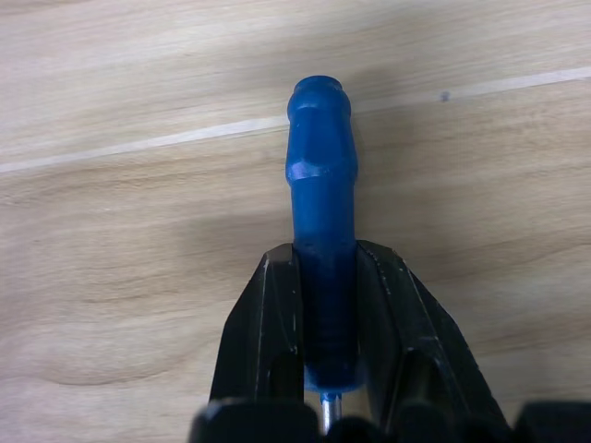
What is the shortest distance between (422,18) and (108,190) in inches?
4.94

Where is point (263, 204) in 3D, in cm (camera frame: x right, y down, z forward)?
(-1.0, -0.6, 11.7)

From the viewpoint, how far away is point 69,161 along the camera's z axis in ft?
0.43

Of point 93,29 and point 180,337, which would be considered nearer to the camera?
point 180,337

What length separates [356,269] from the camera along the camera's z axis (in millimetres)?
91

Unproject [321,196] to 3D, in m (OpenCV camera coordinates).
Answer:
(0.007, -0.007, 0.093)

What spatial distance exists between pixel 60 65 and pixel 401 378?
0.541 feet

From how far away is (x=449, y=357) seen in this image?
2.52 inches

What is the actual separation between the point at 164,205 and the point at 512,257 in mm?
108

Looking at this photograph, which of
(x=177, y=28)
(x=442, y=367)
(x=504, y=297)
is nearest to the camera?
(x=442, y=367)

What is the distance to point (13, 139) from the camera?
0.14 m

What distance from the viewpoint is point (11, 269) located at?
12.1 centimetres

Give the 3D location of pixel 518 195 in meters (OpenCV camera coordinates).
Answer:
(0.067, -0.008, 0.108)

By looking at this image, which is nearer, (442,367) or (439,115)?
(442,367)

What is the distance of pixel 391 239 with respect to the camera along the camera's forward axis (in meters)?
0.11

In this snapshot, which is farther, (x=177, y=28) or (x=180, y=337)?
(x=177, y=28)

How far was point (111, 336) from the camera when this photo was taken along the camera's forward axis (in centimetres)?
11.1

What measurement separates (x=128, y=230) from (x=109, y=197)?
0.01 m

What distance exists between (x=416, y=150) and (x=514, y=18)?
0.200 ft

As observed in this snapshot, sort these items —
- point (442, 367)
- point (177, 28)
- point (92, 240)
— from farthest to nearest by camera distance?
point (177, 28) → point (92, 240) → point (442, 367)

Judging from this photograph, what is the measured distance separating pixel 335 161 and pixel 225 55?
0.07 meters

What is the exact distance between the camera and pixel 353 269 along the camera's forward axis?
9.1 cm

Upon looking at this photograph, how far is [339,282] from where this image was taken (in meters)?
0.09
